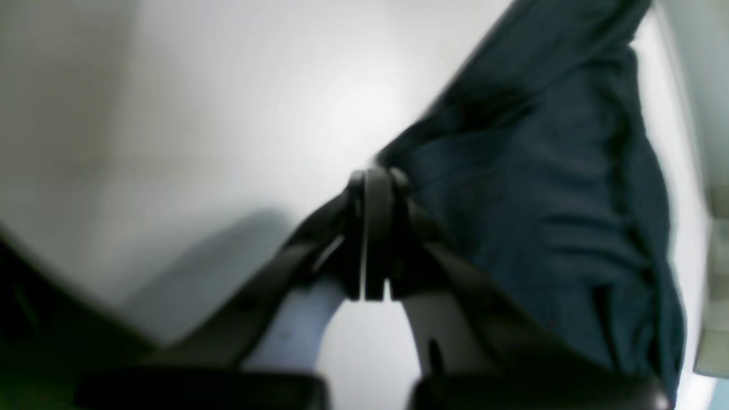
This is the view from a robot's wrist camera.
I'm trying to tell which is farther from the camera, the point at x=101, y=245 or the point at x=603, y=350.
point at x=603, y=350
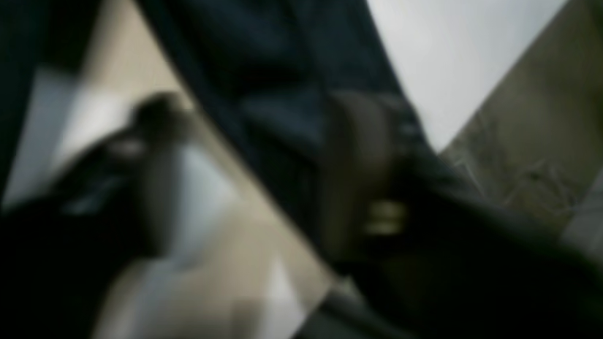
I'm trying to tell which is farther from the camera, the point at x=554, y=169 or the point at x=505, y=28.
point at x=554, y=169
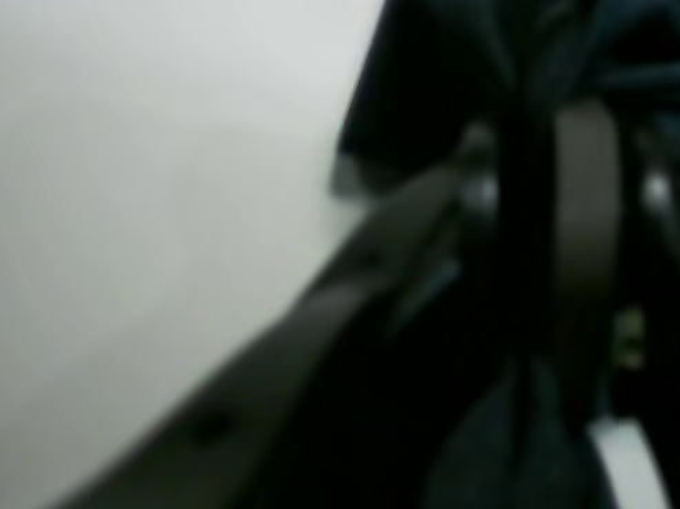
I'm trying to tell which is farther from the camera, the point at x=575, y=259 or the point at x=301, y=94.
point at x=301, y=94
